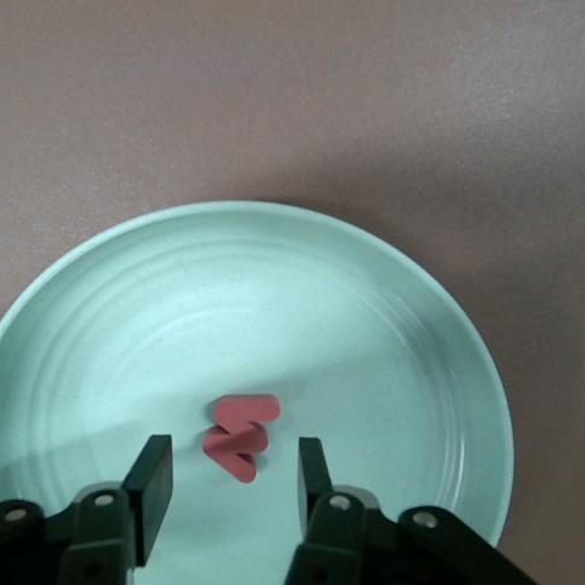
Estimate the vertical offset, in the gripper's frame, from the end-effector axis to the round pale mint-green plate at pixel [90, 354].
38 mm up
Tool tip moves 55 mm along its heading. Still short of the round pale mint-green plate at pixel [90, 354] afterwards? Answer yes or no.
no
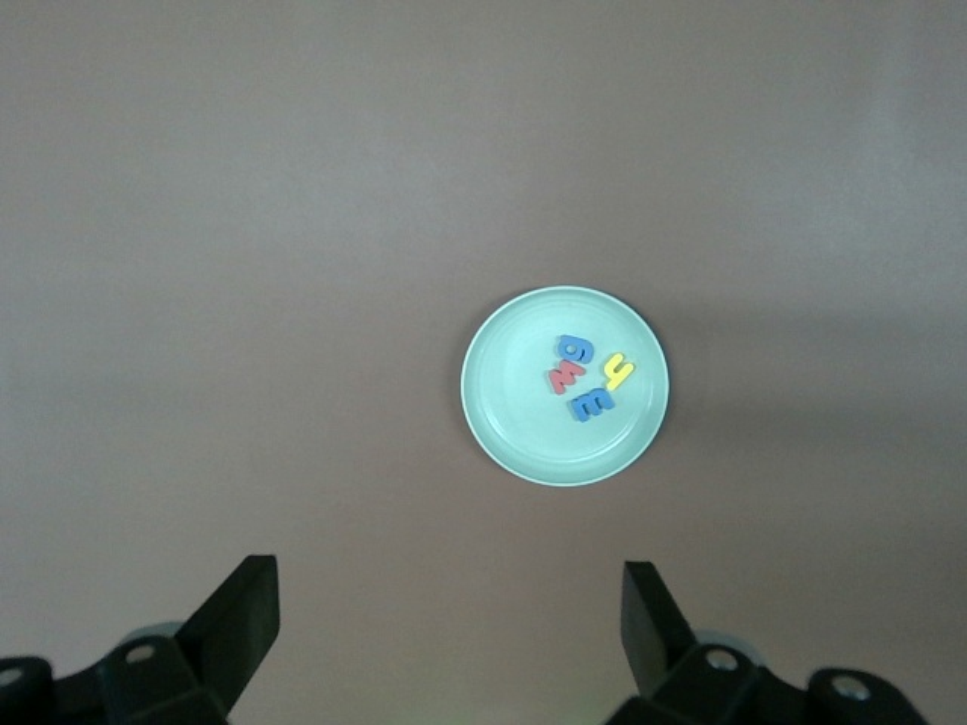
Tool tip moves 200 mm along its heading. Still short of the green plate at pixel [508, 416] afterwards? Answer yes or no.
yes
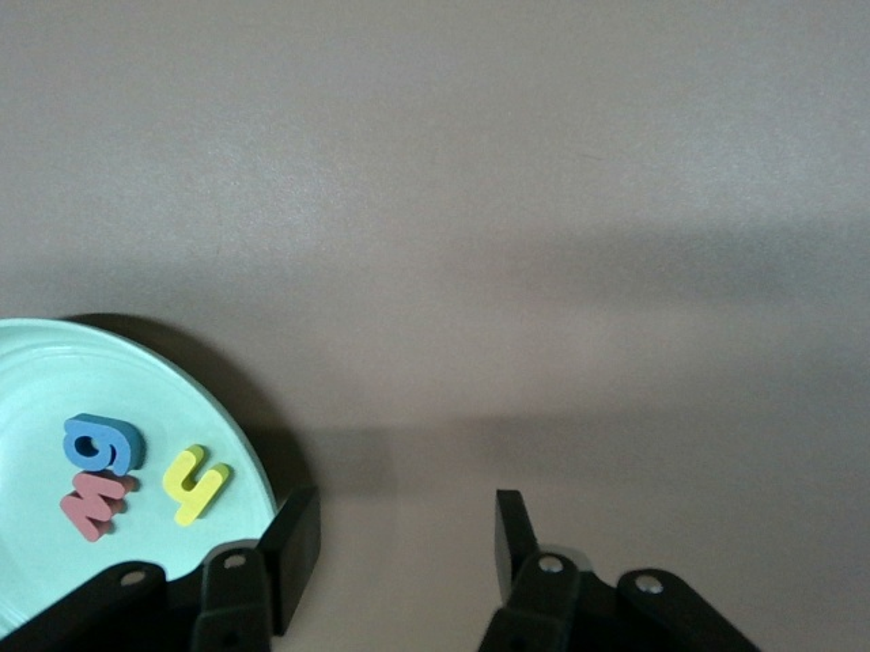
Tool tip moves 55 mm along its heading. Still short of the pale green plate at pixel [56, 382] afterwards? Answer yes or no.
yes
